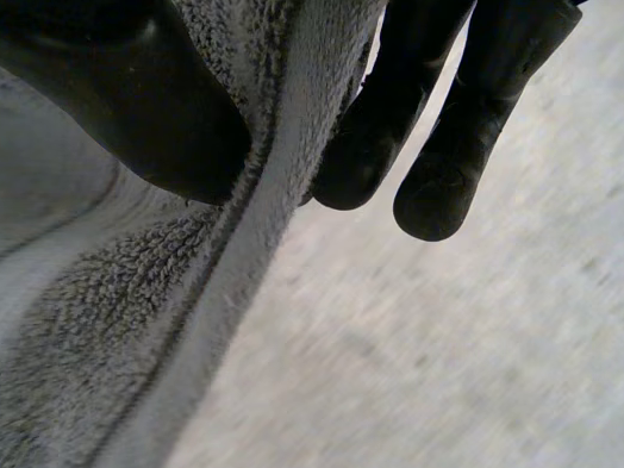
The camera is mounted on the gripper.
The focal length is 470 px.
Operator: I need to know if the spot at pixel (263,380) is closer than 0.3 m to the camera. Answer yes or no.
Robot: no
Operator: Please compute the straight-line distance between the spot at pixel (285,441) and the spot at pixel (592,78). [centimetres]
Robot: 67.7 cm
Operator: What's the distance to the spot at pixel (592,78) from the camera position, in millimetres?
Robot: 725 mm
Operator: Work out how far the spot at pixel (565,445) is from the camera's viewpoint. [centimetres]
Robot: 52.8 cm
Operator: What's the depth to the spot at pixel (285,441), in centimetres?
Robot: 51.7 cm
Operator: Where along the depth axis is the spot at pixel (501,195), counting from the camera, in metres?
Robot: 0.650 m
